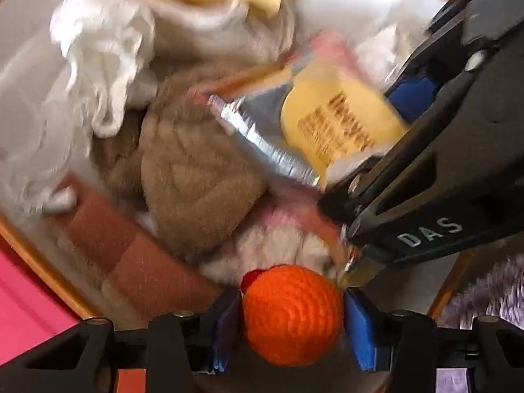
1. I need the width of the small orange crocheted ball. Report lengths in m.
0.033 meters wide.
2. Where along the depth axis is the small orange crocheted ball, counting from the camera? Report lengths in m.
The depth is 0.125 meters.
